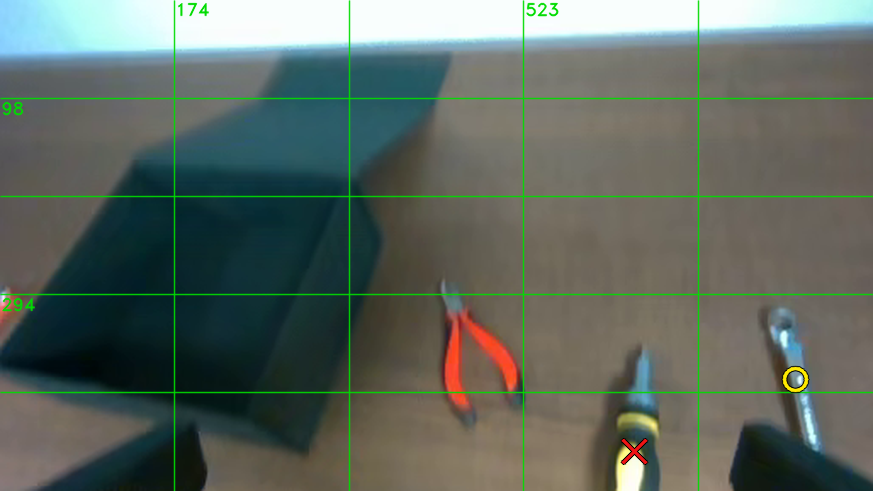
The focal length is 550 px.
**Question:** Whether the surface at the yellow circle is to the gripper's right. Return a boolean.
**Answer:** True

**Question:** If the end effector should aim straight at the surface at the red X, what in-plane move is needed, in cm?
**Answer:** Right: 9.5 centimeters, down: 16.7 centimeters

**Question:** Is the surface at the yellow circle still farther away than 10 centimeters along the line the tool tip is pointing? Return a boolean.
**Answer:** True

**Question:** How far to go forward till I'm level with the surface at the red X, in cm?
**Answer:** Around 16.7 centimeters

